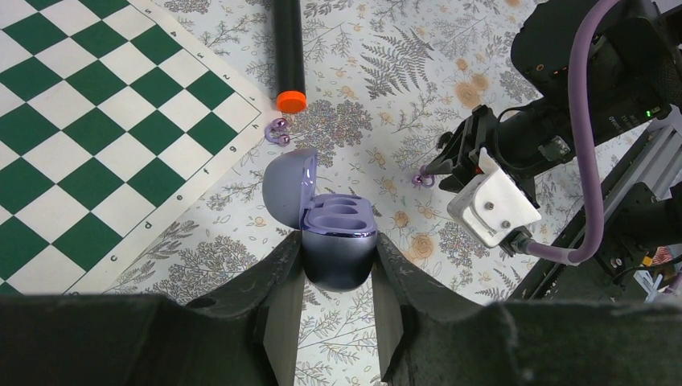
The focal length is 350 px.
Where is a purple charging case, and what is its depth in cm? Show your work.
Location: (332, 217)
Endpoints: (287, 153), (363, 281)
Apparent size = √((363 - 287)² + (281 - 153)²) = 149 px
Actual size ≈ 5.3 cm
Depth = focal length × actual size / apparent size = 350 × 5.3 / 149 = 12.4 cm
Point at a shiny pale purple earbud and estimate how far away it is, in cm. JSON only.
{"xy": [277, 125], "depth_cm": 37.6}
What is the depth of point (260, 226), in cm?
34.5
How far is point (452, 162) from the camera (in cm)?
33.5
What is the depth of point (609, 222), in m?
0.515
